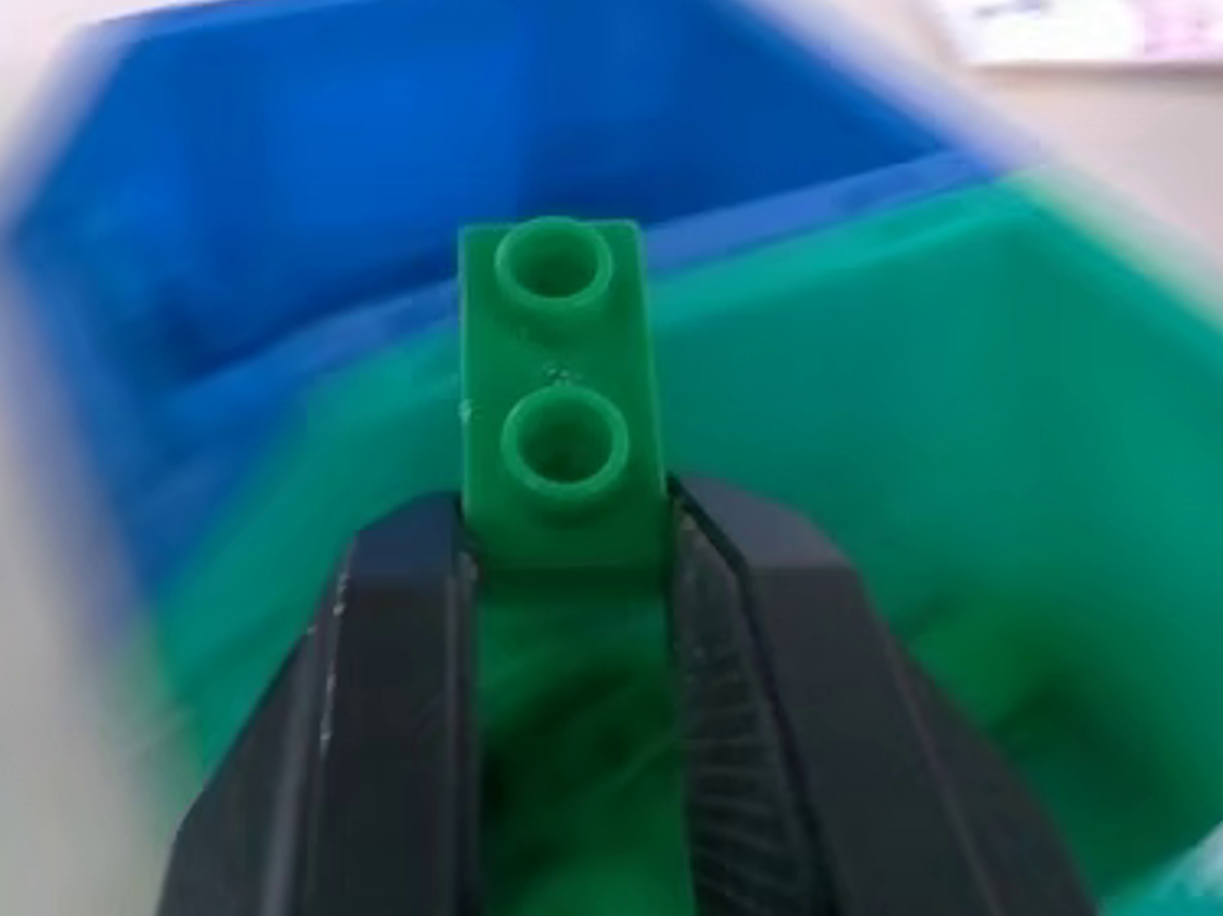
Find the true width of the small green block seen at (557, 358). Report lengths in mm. 15 millimeters
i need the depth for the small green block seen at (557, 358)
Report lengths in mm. 103 millimeters
